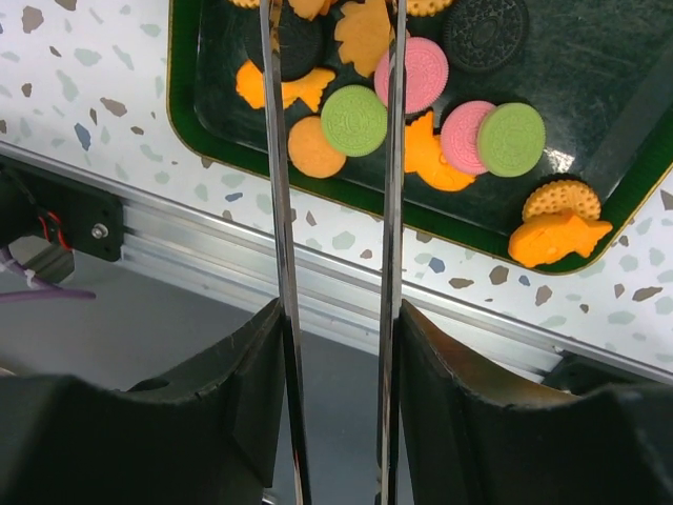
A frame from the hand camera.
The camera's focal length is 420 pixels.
<question>In the frame, are the jaws right or left of the dark tray at (594, 65)?
(1) right
(2) left</question>
<answer>(2) left</answer>
<question>Gripper needs to line up with the dark round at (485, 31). Right or left?
(1) left
(2) right</question>
<answer>(2) right</answer>
<question>how far and which way, in camera directions (left/right, up/down, forward/back), is the orange cookie at (311, 153) from the dark tray at (594, 65)?
(1) 0.169 m left, 0.039 m down and 0.050 m forward
(2) 0.169 m right, 0.039 m down and 0.050 m forward
(3) 0.169 m right, 0.039 m up and 0.050 m forward
(4) 0.169 m left, 0.039 m up and 0.050 m forward</question>
<answer>(1) 0.169 m left, 0.039 m down and 0.050 m forward</answer>
